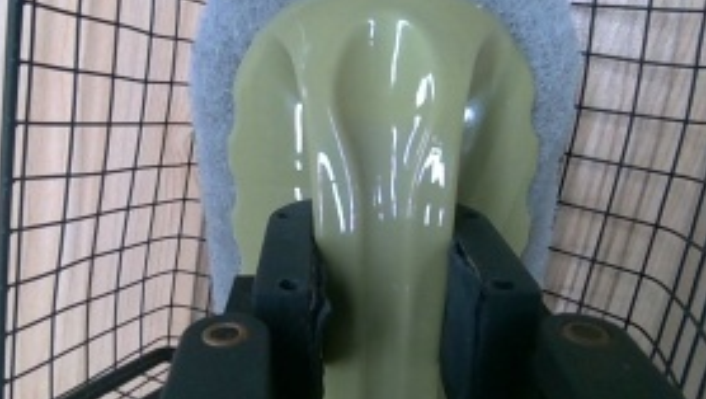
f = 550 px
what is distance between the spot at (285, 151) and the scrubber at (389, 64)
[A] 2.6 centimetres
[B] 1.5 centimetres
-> [A] 2.6 centimetres
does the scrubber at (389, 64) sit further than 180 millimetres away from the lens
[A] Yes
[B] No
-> [B] No
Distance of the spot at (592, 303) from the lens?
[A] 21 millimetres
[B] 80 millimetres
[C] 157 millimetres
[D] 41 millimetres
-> [C] 157 millimetres
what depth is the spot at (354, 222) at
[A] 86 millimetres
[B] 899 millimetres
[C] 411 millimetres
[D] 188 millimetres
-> [A] 86 millimetres
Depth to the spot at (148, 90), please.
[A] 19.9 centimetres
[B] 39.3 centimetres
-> [A] 19.9 centimetres
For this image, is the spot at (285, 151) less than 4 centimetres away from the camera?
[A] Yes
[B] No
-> [B] No
